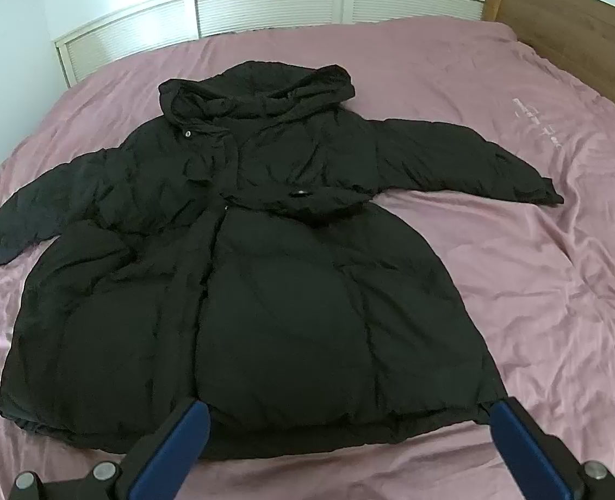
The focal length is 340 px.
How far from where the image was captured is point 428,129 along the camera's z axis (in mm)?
558

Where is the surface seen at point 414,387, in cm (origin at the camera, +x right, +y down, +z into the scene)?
(8.9, 11.5, 25.5)

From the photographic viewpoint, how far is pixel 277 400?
0.237 metres

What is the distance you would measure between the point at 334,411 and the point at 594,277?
0.466 meters

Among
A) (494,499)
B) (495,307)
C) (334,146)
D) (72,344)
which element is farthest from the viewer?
(334,146)

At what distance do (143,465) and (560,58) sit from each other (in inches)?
56.12

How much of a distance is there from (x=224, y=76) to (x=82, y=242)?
0.570 meters

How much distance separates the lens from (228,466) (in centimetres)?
25.8

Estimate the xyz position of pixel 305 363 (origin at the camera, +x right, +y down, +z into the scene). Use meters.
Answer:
(-0.003, 0.092, 0.261)

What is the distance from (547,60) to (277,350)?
1316 mm

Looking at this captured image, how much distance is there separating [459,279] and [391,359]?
0.565 ft

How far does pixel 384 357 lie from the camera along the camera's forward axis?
283mm

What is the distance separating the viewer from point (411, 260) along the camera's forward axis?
37.6 cm

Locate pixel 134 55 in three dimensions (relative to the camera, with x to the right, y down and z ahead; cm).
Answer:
(-81.2, -91.0, 119.4)

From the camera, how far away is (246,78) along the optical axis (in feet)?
2.508

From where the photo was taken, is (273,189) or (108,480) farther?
(273,189)

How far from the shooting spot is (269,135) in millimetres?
585

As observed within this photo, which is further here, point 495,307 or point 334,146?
point 334,146

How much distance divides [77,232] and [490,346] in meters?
0.565

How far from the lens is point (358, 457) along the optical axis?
10.51 inches

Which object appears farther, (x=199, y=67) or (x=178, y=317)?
(x=199, y=67)

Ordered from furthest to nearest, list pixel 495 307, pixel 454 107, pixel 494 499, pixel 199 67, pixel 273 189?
1. pixel 199 67
2. pixel 454 107
3. pixel 273 189
4. pixel 495 307
5. pixel 494 499

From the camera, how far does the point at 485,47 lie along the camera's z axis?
0.888m
